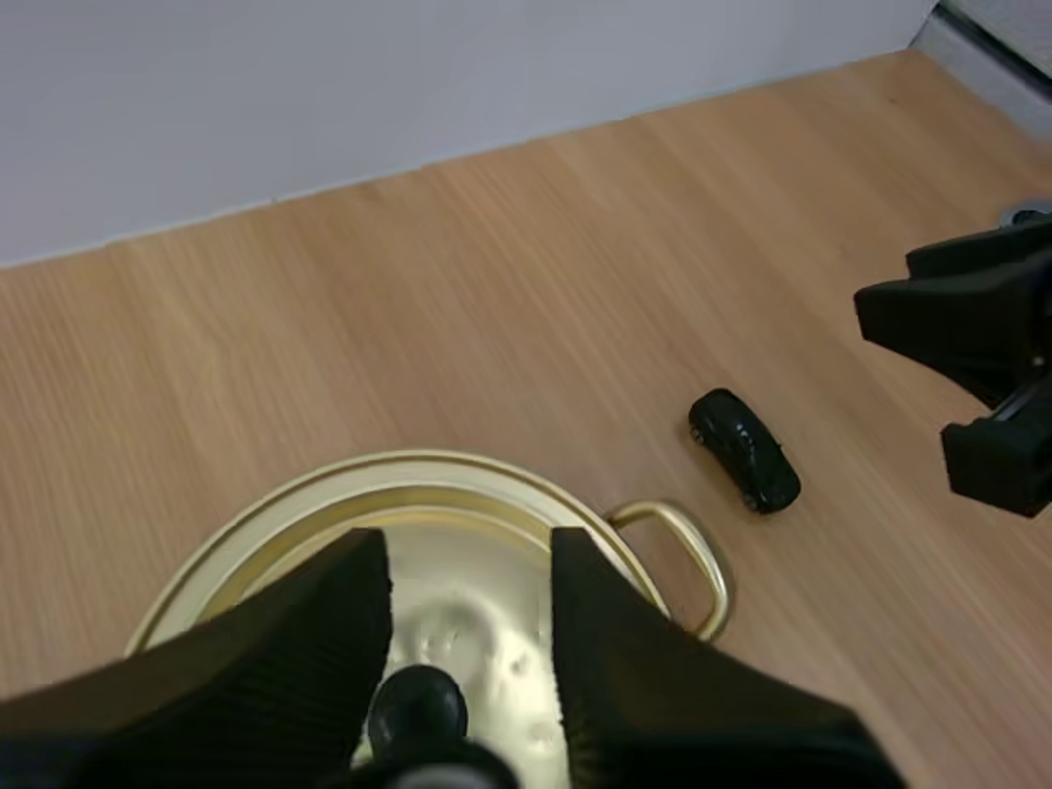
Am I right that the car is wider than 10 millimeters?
yes
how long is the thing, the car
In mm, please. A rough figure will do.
Around 67 millimeters, longest side.
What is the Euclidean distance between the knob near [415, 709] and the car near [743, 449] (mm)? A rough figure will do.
Roughly 207 millimeters.
